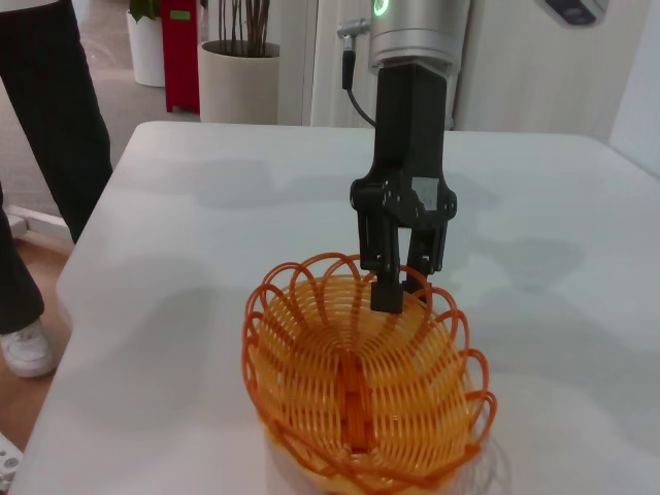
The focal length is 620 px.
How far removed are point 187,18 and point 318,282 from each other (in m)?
2.77

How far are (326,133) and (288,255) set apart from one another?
0.33 m

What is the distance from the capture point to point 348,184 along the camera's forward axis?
0.64 metres

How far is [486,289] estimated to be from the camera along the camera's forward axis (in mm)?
476

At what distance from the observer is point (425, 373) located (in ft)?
1.18

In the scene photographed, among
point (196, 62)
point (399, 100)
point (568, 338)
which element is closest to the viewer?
point (399, 100)

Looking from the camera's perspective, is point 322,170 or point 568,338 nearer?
point 568,338

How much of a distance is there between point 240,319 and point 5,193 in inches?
83.91

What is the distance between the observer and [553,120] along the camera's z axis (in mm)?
1203

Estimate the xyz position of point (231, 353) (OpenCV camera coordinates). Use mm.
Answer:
(-65, 64, 386)

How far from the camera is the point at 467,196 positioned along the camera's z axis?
63.7 centimetres

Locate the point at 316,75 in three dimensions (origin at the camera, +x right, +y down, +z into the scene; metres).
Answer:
(-0.060, -0.500, 1.806)

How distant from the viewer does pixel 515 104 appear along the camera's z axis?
1.42m

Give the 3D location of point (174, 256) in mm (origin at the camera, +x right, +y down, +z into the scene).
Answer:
(-126, 6, 488)

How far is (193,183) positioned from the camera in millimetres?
621

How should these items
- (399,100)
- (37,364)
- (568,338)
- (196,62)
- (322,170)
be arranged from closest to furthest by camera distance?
(399,100), (568,338), (322,170), (37,364), (196,62)

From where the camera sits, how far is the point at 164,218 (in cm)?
54.6

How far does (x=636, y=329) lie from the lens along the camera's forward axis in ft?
1.45

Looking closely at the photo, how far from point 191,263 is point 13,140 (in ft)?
8.48

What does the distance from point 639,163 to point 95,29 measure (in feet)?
13.46

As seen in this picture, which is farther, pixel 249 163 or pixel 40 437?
pixel 249 163

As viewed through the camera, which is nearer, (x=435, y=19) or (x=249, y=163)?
(x=435, y=19)

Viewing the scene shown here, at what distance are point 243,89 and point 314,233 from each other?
190.8 centimetres
